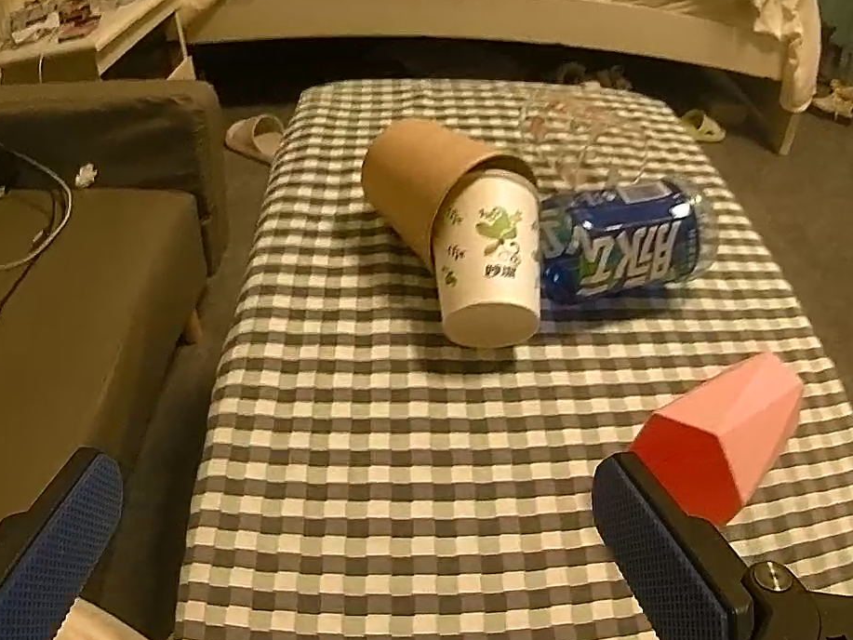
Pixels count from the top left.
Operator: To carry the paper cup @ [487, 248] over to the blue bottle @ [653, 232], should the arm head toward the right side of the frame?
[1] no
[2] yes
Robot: [2] yes
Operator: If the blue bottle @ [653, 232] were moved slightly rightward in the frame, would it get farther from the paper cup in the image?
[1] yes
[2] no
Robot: [1] yes
